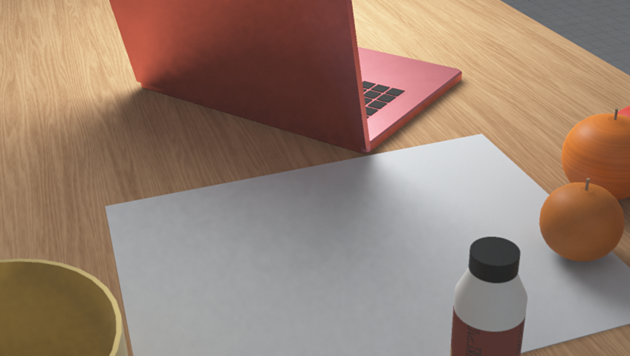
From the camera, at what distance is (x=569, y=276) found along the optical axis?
25.15 inches

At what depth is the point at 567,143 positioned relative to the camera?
72.0cm

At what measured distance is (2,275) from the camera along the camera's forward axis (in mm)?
526

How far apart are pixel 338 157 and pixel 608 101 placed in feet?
1.063

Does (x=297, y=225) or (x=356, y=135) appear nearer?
(x=297, y=225)

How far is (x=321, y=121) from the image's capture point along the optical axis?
82.4cm

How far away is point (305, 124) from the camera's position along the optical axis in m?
0.842

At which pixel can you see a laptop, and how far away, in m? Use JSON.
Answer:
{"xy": [278, 66], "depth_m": 0.809}

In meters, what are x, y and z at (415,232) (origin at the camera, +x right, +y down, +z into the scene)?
(0.087, 0.047, 0.698)

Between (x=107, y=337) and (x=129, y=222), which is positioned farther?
(x=129, y=222)

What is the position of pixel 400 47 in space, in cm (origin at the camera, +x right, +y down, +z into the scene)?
(11.3, -17.2, 106.4)

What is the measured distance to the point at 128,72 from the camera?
102.4cm

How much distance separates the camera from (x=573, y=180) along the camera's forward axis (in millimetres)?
719

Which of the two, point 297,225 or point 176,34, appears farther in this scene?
point 176,34

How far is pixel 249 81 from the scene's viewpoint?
851mm

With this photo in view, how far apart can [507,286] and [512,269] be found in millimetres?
12

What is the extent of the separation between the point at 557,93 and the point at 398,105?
19.1 cm

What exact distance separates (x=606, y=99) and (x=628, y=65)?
1855mm
